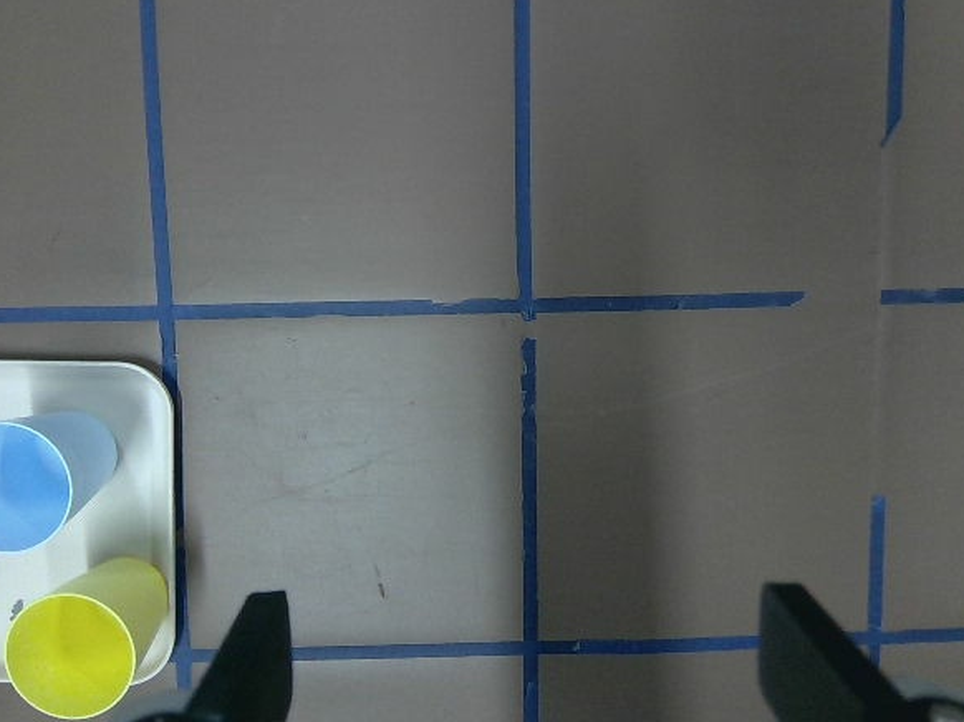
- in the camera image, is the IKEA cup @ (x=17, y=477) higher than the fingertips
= yes
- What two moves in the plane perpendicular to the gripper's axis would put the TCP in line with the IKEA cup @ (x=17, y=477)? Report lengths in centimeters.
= left 29 and down 7
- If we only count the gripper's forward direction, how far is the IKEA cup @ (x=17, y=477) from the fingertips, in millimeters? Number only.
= 311
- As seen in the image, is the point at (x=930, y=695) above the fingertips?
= no
